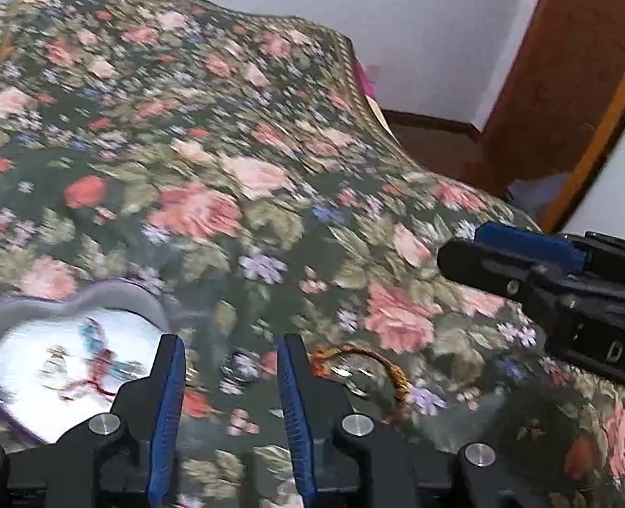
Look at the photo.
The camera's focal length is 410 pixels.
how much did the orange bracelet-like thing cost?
can't tell that from a photo
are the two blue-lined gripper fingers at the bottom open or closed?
they're open, with a gap between them.
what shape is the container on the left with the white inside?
it looks heart-shaped, with a rounded lobe on top.
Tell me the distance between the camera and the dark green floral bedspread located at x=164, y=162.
Approximately 279 mm
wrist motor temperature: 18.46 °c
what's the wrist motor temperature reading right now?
18.46 °c
